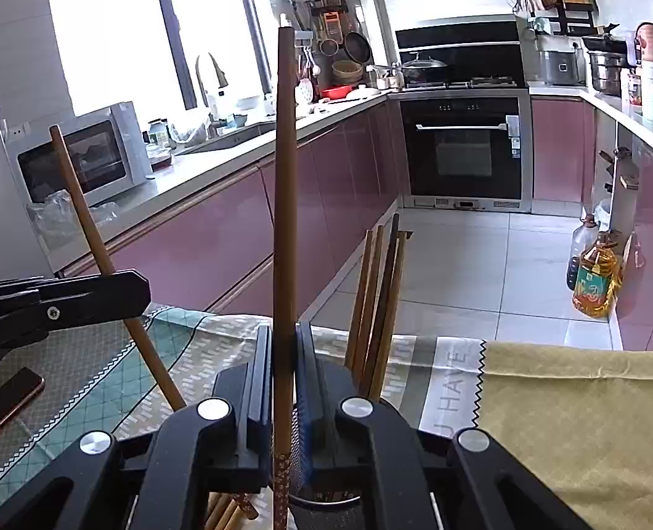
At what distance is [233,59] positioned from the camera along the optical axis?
6.494 feet

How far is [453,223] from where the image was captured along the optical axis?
223.3 centimetres

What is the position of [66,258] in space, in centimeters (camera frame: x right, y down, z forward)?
(-53.2, -0.8, 64.9)

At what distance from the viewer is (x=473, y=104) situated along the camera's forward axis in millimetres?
1977

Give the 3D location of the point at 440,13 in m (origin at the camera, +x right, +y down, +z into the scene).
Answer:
(0.869, -1.745, 2.161)

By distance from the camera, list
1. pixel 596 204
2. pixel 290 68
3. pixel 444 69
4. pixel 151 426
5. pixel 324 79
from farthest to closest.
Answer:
1. pixel 324 79
2. pixel 444 69
3. pixel 596 204
4. pixel 151 426
5. pixel 290 68

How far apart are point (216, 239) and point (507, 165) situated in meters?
1.833

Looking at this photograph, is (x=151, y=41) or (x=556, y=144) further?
(x=556, y=144)

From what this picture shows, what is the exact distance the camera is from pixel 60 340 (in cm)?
48.2

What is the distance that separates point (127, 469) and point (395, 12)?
297.1 centimetres

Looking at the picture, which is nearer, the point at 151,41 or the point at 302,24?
the point at 151,41

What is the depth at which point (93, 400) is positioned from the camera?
37.7 centimetres

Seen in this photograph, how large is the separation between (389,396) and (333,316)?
132.8 cm

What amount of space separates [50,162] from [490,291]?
1.715 metres

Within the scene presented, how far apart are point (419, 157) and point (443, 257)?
2.445ft

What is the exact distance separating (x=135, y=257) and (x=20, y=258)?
0.323 meters

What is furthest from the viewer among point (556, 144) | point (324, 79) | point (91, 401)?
point (324, 79)

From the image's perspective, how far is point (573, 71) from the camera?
169.6cm

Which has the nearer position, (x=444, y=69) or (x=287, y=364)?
(x=287, y=364)

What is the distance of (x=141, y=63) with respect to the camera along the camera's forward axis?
4.598 ft

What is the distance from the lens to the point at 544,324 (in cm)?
134.9

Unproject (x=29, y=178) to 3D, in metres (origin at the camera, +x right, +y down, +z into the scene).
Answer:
(-0.718, -0.206, 0.698)

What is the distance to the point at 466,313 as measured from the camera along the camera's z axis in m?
1.522
